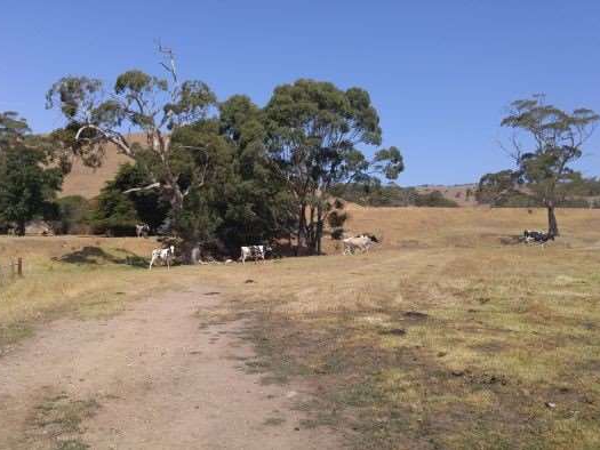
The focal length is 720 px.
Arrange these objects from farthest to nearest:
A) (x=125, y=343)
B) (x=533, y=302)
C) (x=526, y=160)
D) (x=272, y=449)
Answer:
1. (x=526, y=160)
2. (x=533, y=302)
3. (x=125, y=343)
4. (x=272, y=449)

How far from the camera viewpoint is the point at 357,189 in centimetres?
4936

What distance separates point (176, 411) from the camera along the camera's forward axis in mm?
8978

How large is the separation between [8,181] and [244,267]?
3176 centimetres

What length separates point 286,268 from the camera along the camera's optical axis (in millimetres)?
32592

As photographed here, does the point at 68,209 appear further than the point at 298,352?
Yes

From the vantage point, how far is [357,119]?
158 ft

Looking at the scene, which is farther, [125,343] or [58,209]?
[58,209]

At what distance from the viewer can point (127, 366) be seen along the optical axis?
11825mm

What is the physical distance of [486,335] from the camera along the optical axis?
13.7 m

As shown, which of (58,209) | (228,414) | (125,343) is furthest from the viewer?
(58,209)

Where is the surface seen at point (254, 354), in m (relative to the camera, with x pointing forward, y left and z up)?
(12.93, 0.82, -2.32)

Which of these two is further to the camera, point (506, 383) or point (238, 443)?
point (506, 383)

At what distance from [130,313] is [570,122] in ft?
144

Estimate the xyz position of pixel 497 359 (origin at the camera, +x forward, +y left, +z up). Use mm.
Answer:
(11387, -3114, -2115)

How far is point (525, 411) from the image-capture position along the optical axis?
855 centimetres

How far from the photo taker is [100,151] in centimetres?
4174

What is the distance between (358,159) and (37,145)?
3416 centimetres

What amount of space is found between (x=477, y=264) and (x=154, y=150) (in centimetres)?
2128

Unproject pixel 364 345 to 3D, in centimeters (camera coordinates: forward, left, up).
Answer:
(1319, -117, -220)

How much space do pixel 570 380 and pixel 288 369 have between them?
4233 mm

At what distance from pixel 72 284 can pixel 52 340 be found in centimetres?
1103

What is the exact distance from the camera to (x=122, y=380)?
10701 mm
